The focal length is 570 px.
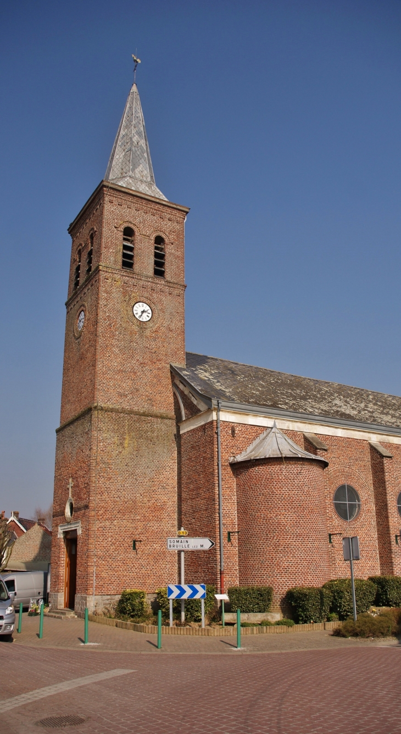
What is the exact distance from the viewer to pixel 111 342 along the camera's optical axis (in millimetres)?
22469

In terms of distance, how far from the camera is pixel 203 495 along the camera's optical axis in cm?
2003

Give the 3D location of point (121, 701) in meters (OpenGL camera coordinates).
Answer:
(-1.14, -4.84, -8.20)

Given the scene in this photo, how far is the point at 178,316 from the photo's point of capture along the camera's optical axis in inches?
974

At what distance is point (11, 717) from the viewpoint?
749 cm

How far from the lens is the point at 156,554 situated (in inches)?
819

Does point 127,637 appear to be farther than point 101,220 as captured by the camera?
No

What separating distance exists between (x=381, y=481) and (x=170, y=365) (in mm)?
9963

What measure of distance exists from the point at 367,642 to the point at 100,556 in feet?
30.4

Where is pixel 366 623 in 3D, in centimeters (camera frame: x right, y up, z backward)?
(446, -691, -1527)

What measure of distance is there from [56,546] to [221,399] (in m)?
9.04

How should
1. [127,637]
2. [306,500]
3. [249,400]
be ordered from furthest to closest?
[249,400] → [306,500] → [127,637]

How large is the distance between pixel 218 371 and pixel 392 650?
1401 centimetres

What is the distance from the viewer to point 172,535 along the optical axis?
21.4 metres

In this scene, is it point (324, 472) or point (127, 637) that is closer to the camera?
point (127, 637)

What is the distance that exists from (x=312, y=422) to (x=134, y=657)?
12.8 metres

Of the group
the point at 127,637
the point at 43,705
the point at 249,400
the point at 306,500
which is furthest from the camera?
the point at 249,400

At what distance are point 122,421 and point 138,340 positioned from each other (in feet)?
11.8

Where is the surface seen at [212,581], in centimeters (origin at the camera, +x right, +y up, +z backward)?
(39, -704, -1859)

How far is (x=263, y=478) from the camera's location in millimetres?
18938

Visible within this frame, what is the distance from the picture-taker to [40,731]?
6879 millimetres

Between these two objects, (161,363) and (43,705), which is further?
(161,363)

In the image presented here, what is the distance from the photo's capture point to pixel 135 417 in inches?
860
